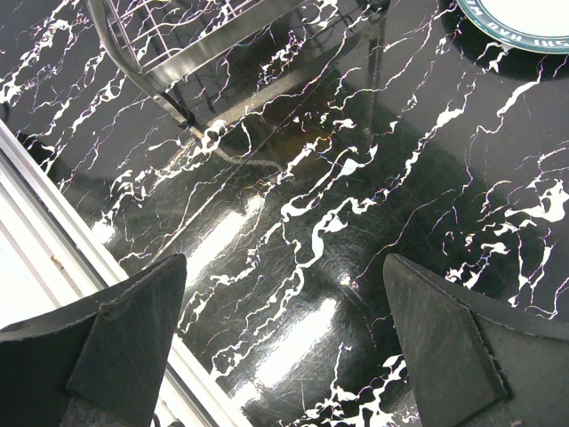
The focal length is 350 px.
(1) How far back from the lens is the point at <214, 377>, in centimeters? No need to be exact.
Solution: I'd say 35 centimeters.
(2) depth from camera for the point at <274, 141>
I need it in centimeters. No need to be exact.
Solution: It's 38 centimeters away.
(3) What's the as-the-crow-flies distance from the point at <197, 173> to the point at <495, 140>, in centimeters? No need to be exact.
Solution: 31 centimeters
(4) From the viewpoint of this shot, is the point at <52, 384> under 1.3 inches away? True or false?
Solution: false
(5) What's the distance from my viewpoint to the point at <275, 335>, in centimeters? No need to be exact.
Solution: About 35 centimeters.
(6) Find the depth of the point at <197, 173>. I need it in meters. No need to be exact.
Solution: About 0.40 meters.
